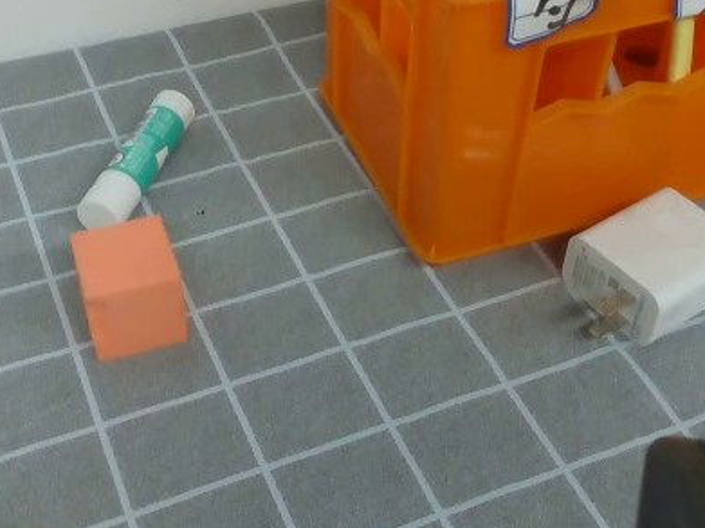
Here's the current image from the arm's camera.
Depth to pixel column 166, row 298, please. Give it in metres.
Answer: Roughly 0.414 m
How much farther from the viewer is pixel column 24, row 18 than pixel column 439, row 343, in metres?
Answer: Roughly 0.120 m
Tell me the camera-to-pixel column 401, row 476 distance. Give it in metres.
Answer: Roughly 0.394 m
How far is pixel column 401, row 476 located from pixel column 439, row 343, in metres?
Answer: Roughly 0.066 m
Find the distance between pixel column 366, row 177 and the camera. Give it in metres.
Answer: Roughly 0.511 m
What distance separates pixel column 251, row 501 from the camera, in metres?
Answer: Roughly 0.385 m
